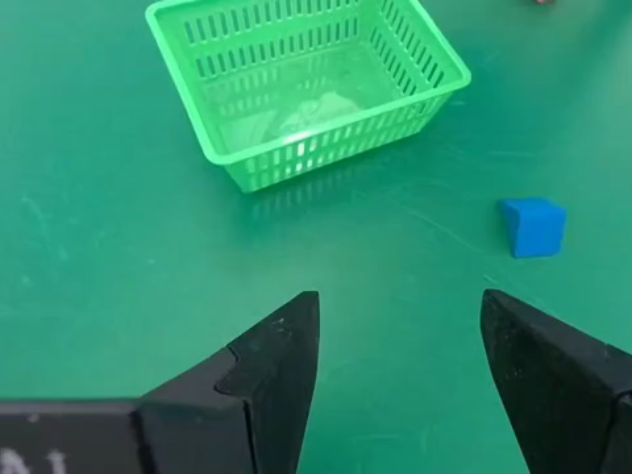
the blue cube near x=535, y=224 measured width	3.3 cm.
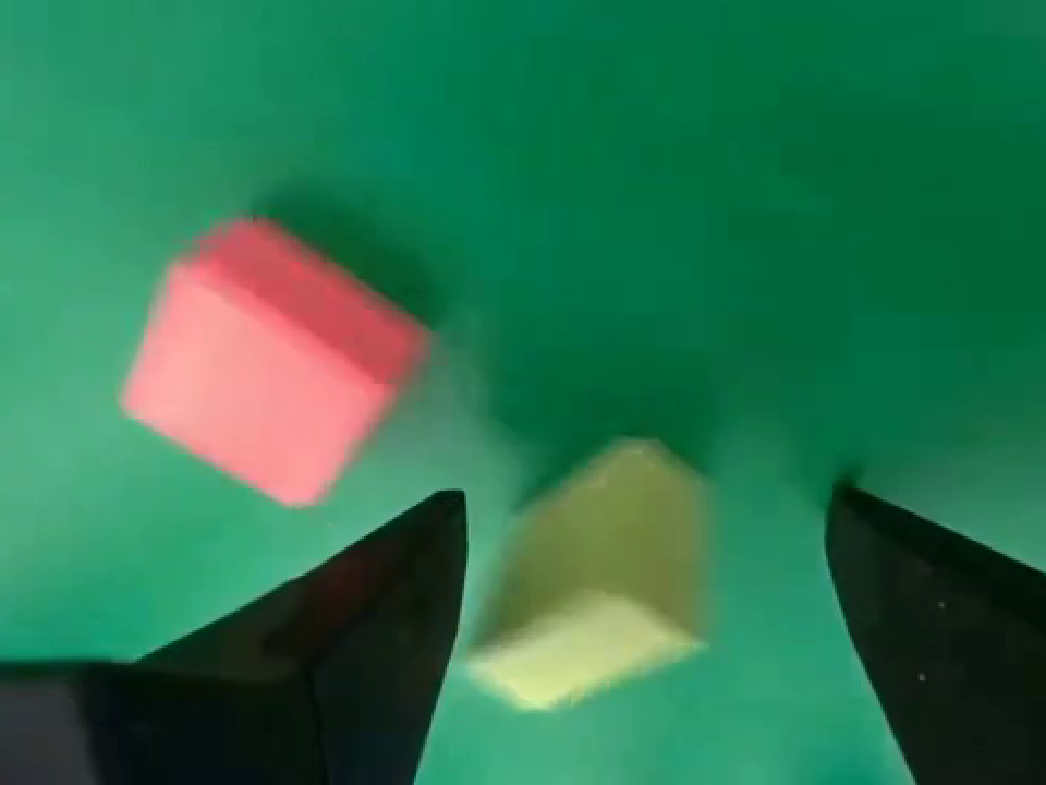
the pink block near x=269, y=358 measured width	3.2 cm.
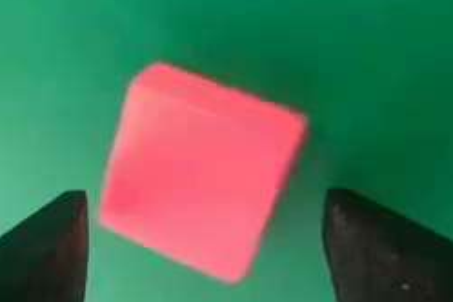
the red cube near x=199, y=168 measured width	3.0 cm.
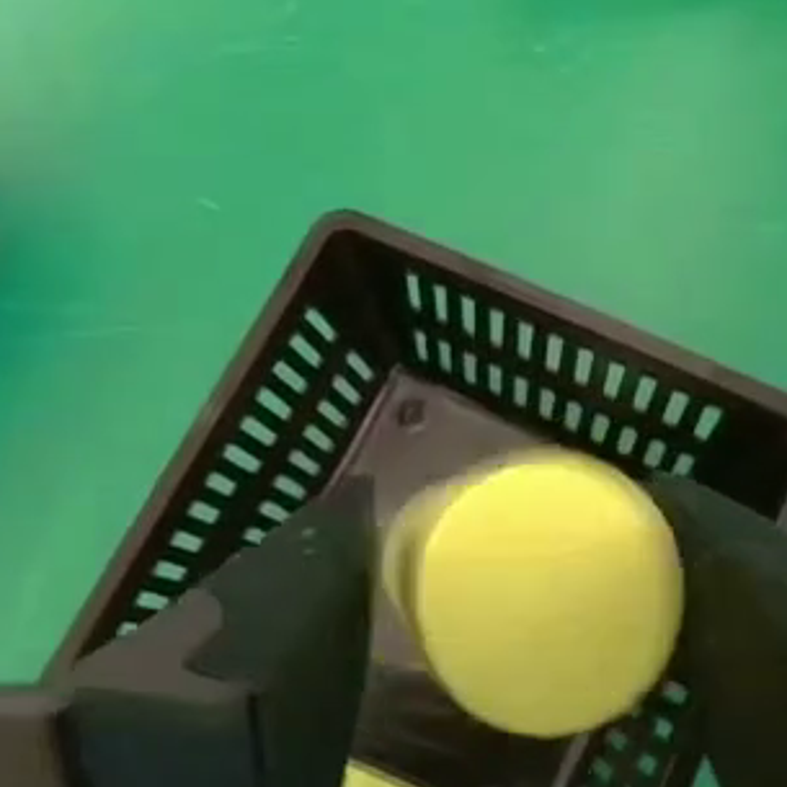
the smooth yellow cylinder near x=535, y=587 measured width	2.7 cm.
